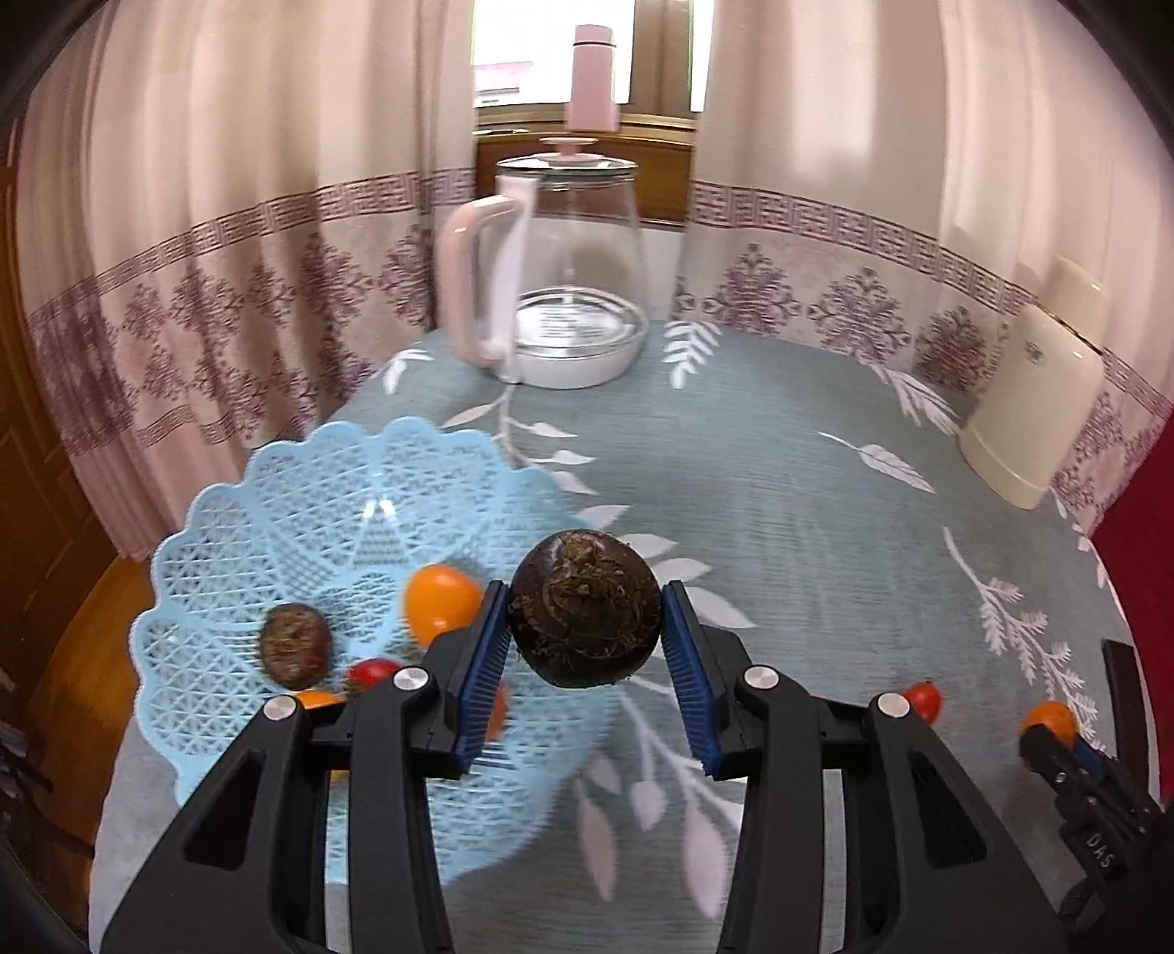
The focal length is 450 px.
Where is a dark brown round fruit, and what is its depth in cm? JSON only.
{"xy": [585, 597], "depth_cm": 10.8}
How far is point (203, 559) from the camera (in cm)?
16.3
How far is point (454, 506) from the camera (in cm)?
22.9
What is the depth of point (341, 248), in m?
0.480
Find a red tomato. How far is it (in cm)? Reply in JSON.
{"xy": [360, 671], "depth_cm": 15.3}
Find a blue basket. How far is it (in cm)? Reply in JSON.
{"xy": [328, 521], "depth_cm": 21.7}
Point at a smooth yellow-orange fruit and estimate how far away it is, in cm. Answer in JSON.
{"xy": [442, 601], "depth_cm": 17.6}
